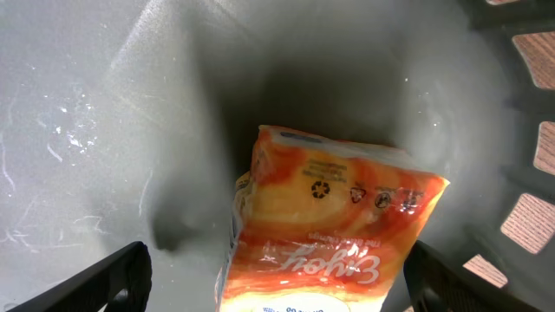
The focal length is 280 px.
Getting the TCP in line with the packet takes 0.016 m right and 0.031 m up.
